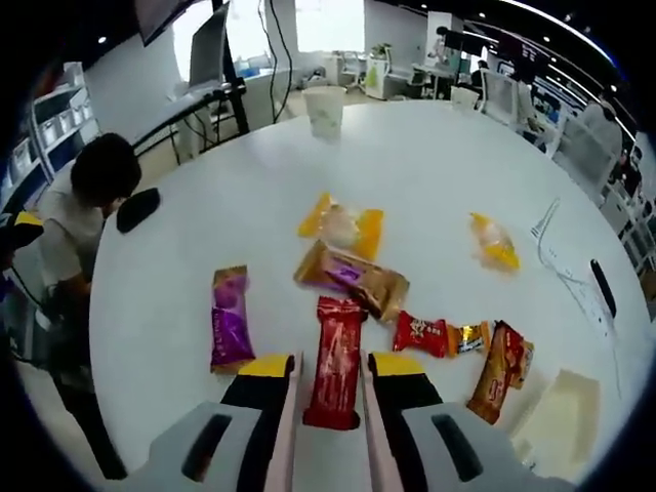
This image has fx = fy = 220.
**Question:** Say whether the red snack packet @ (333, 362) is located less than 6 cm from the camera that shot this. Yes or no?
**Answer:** No

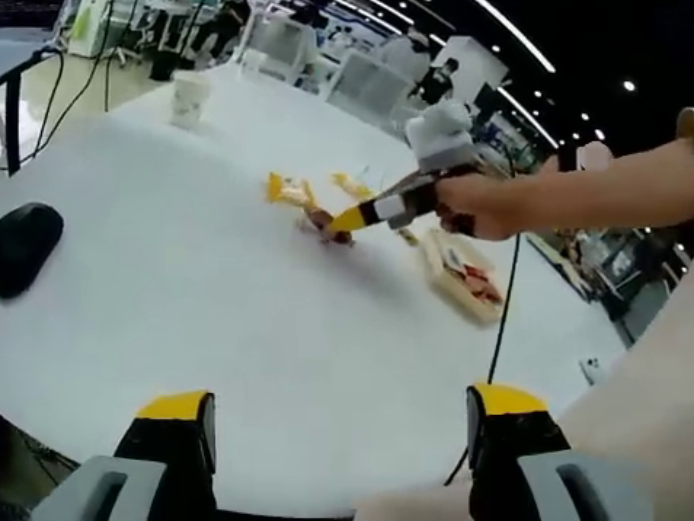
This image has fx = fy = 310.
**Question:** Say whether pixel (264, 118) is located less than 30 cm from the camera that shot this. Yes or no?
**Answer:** No

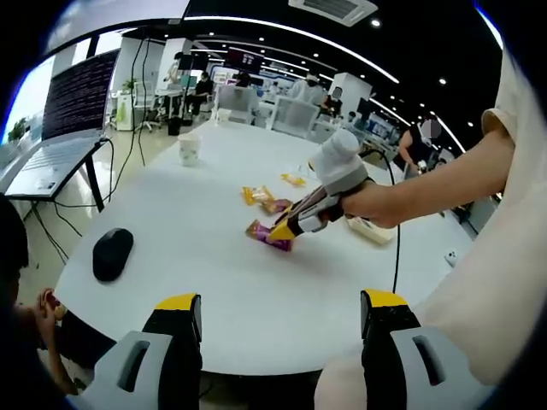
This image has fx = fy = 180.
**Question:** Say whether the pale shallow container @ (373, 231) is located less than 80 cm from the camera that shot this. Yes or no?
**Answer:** Yes

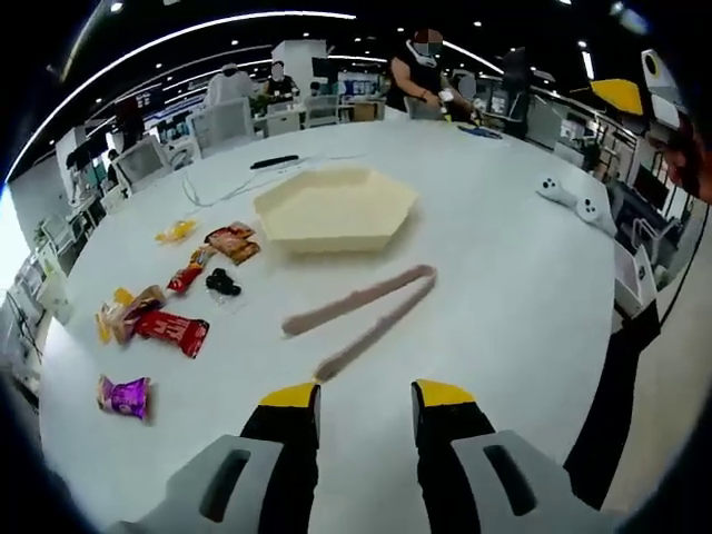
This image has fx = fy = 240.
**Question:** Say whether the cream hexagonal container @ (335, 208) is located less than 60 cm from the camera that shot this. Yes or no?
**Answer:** Yes

